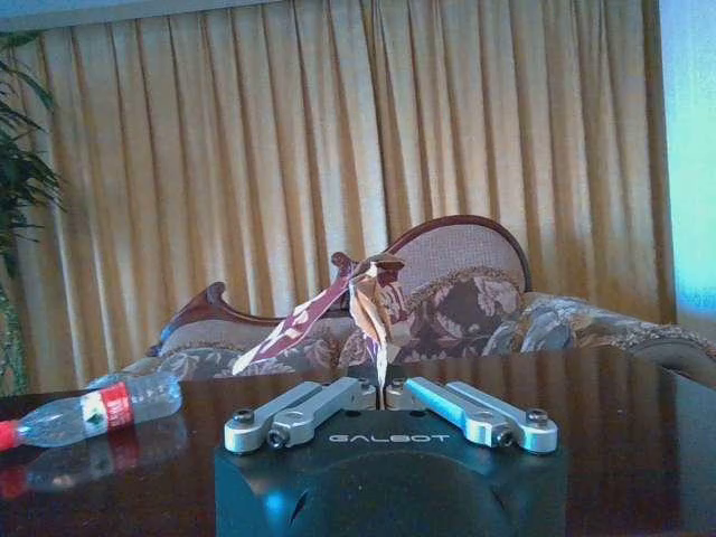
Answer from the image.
- So how far away from us is the point at x=303, y=232 in this picture?
- 2.44 m.
- How much farther away does the point at x=281, y=103 sit than the point at x=697, y=319?
- 0.51 m.
- Say how far the point at x=371, y=103 is from the point at x=281, y=103.
- 0.50 m.
